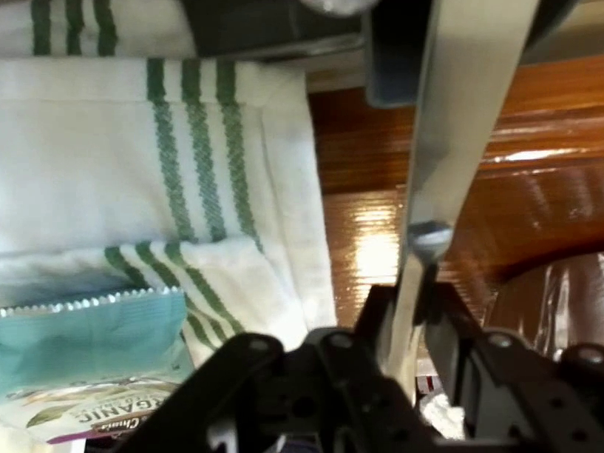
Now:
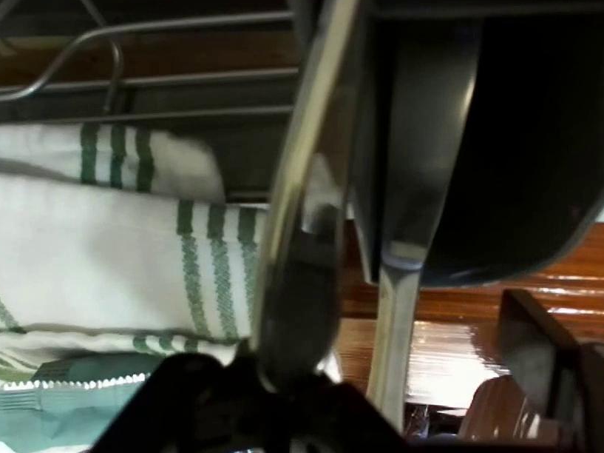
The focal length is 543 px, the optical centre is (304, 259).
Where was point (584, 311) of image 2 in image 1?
[601, 145]
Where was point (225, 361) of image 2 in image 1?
[213, 261]
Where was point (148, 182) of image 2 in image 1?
[111, 50]
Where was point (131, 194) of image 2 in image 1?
[91, 59]
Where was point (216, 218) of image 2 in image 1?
[190, 74]
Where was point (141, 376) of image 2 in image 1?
[117, 297]
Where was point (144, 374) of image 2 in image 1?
[120, 295]
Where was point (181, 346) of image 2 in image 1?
[161, 251]
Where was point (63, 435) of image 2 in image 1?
[26, 371]
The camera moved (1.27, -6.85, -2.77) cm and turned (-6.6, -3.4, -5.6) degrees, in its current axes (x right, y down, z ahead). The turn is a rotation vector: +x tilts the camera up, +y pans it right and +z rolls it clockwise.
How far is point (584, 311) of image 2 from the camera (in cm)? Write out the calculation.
Match in image 1: (601, 145)
Lens distortion: small
Without the rotation = (601, 145) rotated by (6.6, 3.4, 5.6) degrees = (668, 106)
Parallax in y = 106 − 311 = -205 px
Pixels from centre = 106 − 259 = -153 px
Depth = (focal length × move down − pixels from centre × move ahead) ÷ parallax = (543 × (-6.85) − (-153) × (-2.77)) ÷ (-205) = (-3719.55 − 423.81) ÷ (-205) = -4143.36 ÷ (-205) = 20.2 cm
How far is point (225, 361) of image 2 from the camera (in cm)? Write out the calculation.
Match in image 1: (213, 261)
Lens distortion: small
Without the rotation = (213, 261) rotated by (6.6, 3.4, 5.6) degrees = (249, 191)
Parallax in y = 191 − 361 = -170 px
Pixels from centre = 191 − 259 = -68 px
Depth = (focal length × move down − pixels from centre × move ahead) ÷ parallax = (543 × (-6.85) − (-68) × (-2.77)) ÷ (-170) = (-3719.55 − 188.36) ÷ (-170) = -3907.91 ÷ (-170) = 23.0 cm
